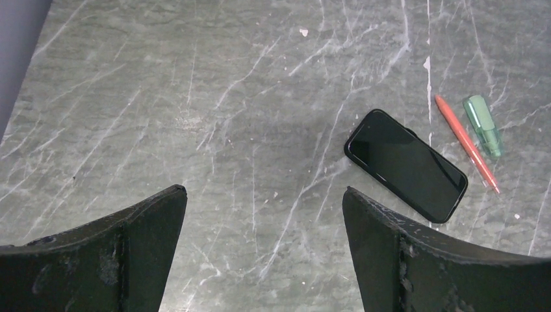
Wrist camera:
**Along the tool's pointing axis, how far past the tip is the green pen at (475, 105)?**
207 mm.

**What forward distance along the gripper's axis separates the fingertips from the phone case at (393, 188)?**
102 mm.

**Determine the axial distance between the fingertips and the orange pen at (446, 110).**
200 mm.

**How far should you strafe to line up with the orange pen at (446, 110)?**
Right 230 mm.

**How far left/right must the TCP travel to sit in line with the phone case?**
Right 146 mm.

**For the next grasp on the green pen at (475, 105), shift left or shift right?**
Right.

